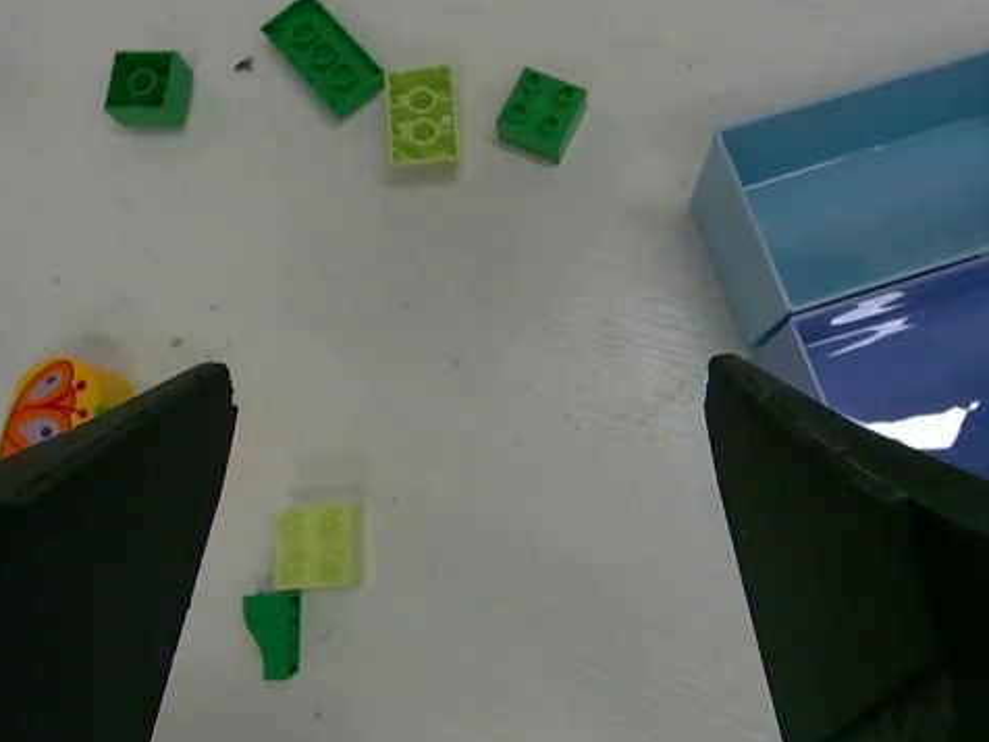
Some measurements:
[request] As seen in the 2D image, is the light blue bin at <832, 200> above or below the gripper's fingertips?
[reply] Above.
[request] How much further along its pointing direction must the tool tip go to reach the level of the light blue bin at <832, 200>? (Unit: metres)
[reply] Approximately 0.17 m.
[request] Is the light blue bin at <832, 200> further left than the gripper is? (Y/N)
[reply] N.
